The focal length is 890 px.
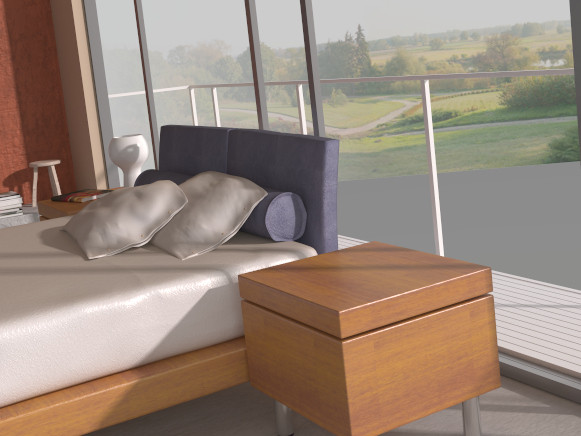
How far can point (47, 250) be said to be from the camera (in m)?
3.75

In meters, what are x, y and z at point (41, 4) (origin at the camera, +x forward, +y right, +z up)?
(7.22, -2.01, 1.73)

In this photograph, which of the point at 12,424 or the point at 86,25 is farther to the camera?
the point at 86,25

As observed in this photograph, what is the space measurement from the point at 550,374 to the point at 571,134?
20674 mm

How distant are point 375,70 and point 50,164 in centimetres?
1697

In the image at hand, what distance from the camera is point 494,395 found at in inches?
125

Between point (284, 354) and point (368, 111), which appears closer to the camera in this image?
point (284, 354)

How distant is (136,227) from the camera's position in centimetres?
361

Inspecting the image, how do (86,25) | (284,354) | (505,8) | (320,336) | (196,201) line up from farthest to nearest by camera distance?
(505,8)
(86,25)
(196,201)
(284,354)
(320,336)

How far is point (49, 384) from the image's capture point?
9.26 feet

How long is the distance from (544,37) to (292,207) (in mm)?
20454

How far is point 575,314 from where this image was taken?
3674mm

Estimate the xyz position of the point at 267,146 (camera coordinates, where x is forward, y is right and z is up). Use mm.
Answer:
(3704, -95, 299)

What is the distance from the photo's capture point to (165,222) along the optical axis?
3577 millimetres

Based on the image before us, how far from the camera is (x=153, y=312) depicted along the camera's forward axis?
296 centimetres

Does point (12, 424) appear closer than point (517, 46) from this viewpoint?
Yes

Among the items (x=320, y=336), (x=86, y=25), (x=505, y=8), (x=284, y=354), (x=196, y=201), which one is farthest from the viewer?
(x=505, y=8)

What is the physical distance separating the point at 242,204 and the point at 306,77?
2041cm

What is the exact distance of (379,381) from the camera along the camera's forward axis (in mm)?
2540

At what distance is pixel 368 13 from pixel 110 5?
23.0 feet

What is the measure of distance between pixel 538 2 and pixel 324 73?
585 centimetres

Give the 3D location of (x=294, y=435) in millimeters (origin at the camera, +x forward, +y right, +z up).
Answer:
(3057, 16, -731)

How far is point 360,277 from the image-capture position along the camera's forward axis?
277 centimetres
